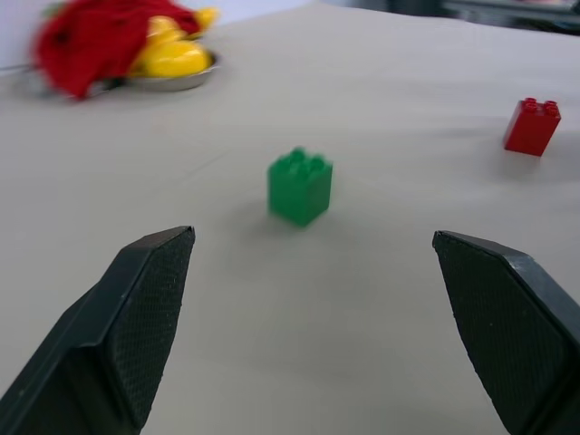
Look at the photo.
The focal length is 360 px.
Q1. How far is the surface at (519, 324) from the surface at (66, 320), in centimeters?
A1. roughly 8.1 centimeters

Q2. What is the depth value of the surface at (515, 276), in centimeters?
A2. roughly 6.8 centimeters

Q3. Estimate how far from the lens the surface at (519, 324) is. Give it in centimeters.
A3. roughly 6.6 centimeters

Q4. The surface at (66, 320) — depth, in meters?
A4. roughly 0.059 meters

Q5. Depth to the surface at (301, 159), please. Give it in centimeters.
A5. roughly 22.9 centimeters

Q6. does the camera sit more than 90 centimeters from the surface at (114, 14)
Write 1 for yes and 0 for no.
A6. 0

